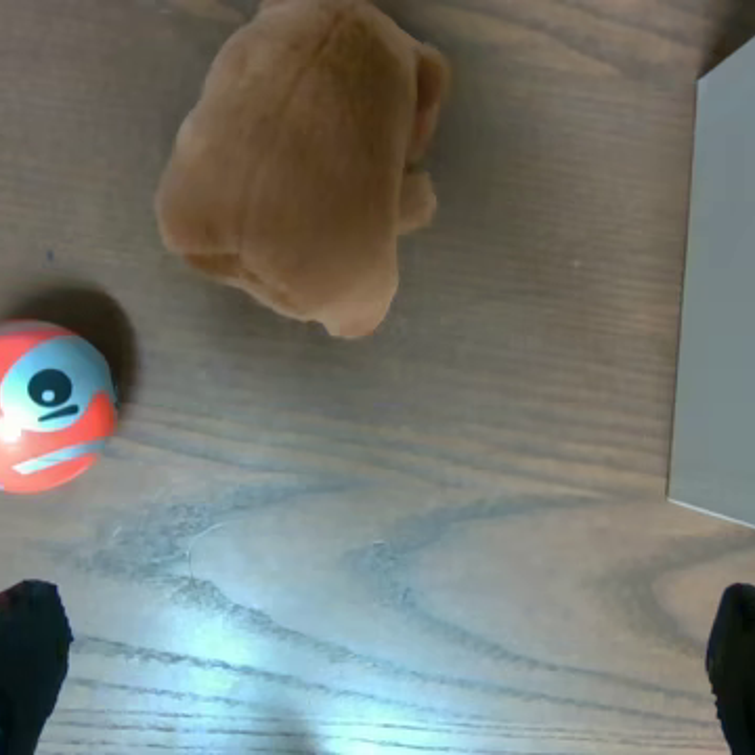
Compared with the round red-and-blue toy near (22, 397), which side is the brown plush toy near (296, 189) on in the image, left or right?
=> right
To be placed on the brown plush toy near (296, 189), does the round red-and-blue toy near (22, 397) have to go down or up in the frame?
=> up
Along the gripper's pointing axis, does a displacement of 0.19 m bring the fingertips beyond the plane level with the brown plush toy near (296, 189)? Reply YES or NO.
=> YES
